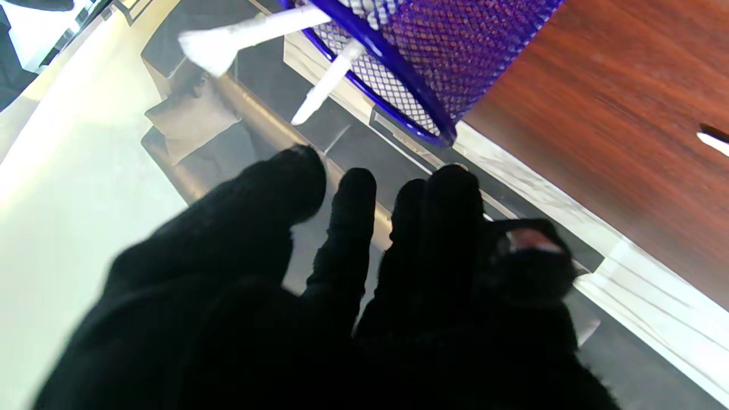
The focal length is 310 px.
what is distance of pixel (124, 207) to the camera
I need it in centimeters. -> 57.9cm
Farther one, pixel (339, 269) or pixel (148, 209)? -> pixel (148, 209)
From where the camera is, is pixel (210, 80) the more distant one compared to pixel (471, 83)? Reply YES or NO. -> YES
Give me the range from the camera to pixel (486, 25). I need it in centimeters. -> 9.7cm
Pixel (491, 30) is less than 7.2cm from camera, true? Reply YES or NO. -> NO
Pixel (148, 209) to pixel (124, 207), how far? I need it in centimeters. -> 5.6cm
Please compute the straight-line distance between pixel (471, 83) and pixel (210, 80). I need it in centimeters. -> 66.0cm
